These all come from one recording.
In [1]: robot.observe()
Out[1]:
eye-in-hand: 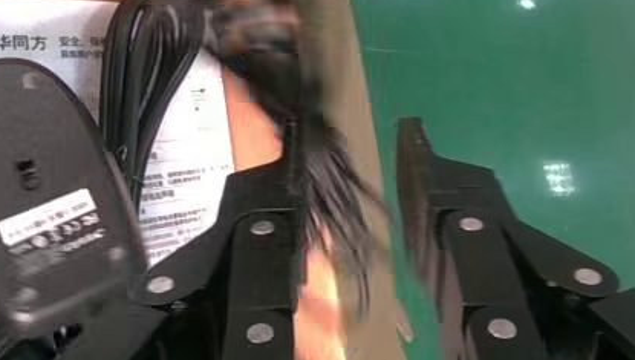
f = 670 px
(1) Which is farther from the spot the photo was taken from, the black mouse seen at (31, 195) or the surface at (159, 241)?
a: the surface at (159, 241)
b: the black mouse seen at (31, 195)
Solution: a
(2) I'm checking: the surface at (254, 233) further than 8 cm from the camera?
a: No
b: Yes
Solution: b
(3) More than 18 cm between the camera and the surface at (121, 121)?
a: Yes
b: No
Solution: a
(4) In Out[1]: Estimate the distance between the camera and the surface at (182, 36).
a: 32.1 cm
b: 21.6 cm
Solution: a
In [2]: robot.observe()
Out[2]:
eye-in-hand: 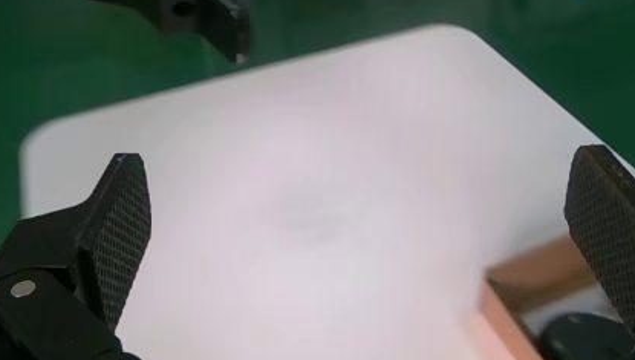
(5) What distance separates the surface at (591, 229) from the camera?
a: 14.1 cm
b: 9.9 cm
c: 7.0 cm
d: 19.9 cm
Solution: a
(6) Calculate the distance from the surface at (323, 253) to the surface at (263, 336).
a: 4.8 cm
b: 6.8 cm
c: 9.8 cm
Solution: c
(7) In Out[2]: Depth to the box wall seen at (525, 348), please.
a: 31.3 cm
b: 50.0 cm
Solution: b
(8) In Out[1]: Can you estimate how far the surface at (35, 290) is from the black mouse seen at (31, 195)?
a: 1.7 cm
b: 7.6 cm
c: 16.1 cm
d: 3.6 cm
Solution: d
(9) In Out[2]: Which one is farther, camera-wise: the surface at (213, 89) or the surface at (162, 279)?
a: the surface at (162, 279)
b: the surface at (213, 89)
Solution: b
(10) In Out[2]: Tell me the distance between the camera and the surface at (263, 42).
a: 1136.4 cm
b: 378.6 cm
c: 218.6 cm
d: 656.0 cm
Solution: c
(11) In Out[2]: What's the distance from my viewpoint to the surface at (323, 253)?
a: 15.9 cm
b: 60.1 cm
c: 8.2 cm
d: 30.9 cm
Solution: b
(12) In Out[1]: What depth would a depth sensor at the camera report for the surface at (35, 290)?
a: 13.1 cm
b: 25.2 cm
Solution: b
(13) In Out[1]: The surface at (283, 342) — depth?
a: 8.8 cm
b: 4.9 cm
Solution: a
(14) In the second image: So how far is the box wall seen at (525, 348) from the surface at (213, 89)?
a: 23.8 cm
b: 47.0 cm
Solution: b
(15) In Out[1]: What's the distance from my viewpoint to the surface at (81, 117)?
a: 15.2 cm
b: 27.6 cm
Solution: b
